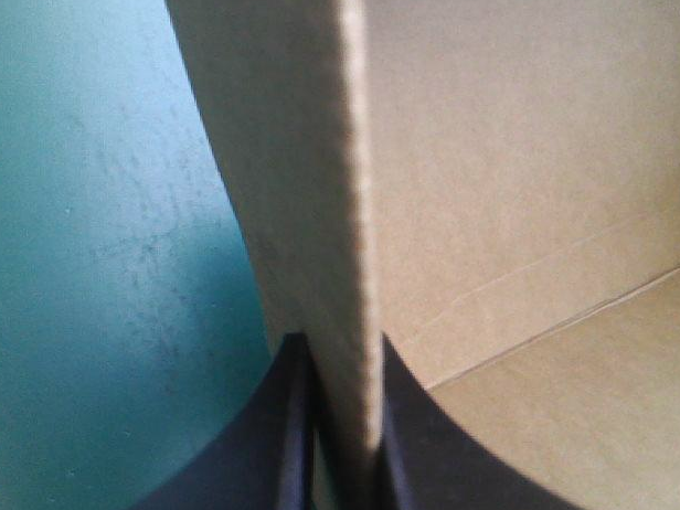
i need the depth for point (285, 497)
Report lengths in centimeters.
6 cm.
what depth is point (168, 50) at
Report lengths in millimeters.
311 mm.
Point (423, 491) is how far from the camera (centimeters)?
6 cm.
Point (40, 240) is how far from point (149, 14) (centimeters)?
14 cm.
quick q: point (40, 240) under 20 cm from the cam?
No.
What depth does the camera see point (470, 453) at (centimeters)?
7 cm.
